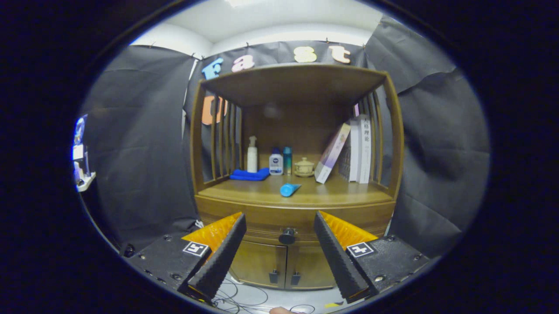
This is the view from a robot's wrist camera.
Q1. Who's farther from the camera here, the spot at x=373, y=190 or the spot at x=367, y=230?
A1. That would be the spot at x=373, y=190.

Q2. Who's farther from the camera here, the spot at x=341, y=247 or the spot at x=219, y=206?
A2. That would be the spot at x=219, y=206.

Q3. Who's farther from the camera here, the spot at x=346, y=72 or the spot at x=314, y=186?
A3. That would be the spot at x=314, y=186.

